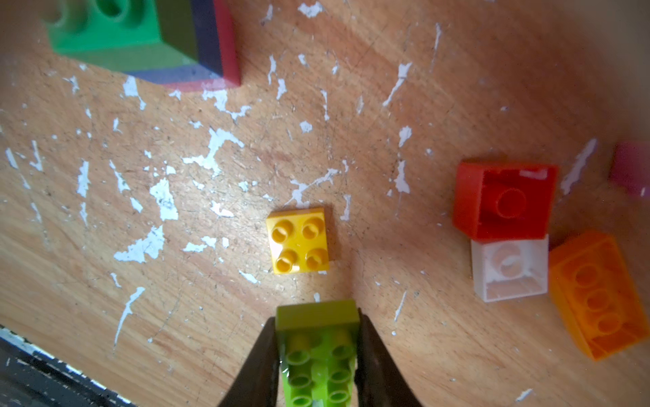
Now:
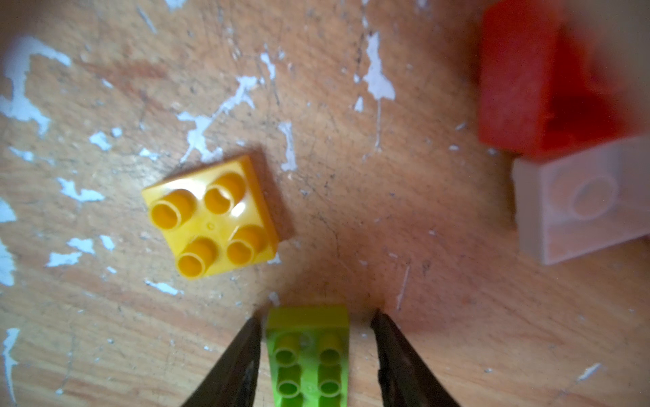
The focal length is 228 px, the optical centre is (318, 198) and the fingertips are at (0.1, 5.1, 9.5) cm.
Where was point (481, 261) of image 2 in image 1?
[451, 296]
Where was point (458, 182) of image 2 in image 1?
[440, 244]
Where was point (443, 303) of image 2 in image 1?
[425, 321]
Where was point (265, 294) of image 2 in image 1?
[312, 293]
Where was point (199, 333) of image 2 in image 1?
[261, 313]
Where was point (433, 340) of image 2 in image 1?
[416, 347]
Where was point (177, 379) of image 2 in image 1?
[235, 345]
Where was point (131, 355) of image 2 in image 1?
[210, 321]
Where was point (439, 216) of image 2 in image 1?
[428, 263]
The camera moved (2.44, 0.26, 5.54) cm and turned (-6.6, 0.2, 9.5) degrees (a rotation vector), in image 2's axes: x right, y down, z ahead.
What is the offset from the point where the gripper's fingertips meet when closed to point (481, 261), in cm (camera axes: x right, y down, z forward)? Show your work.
In image 1: (451, 296)
Lens distortion: small
Corrected for the turn = (451, 296) rotated by (6.6, -0.2, -9.5) degrees = (457, 244)
Shift in x = 457 - 481 = -24 px
Pixels from centre = 457 - 318 = 139 px
Depth = (focal length * move right - pixels from centre * move ahead) / shift = (228 * 2.44 - 139 * 5.54) / (-24) = (556.32 - 770.06) / (-24) = -213.74 / (-24) = 8.9 cm
Right of the camera ≈ 6.4 cm
Down from the camera ≈ 2.3 cm
From the fingertips = (right, down, depth) - fingertips = (6.4, 2.3, 8.9) - (0.1, 5.1, 9.5) = (6.3, -2.8, -0.6) cm
Between the fingers? no
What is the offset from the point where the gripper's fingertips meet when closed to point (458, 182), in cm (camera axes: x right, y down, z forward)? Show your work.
In image 1: (440, 244)
Lens distortion: small
Corrected for the turn = (440, 244) rotated by (6.6, -0.2, -9.5) degrees = (441, 197)
Shift in x = 441 - 458 = -17 px
Pixels from centre = 441 - 318 = 123 px
Depth = (focal length * move right - pixels from centre * move ahead) / shift = (228 * 2.44 - 123 * 5.54) / (-17) = (556.32 - 681.42) / (-17) = -125.1 / (-17) = 7.4 cm
Right of the camera = (x - centre x) * depth / focal length = (458 - 318) * 7.4 / 228 = 4.5 cm
Down from the camera = (y - centre y) * depth / focal length = (182 - 198) * 7.4 / 228 = -0.5 cm
From the fingertips = (right, down, depth) - fingertips = (4.5, -0.5, 7.4) - (0.1, 5.1, 9.5) = (4.4, -5.6, -2.1) cm
Between the fingers? no
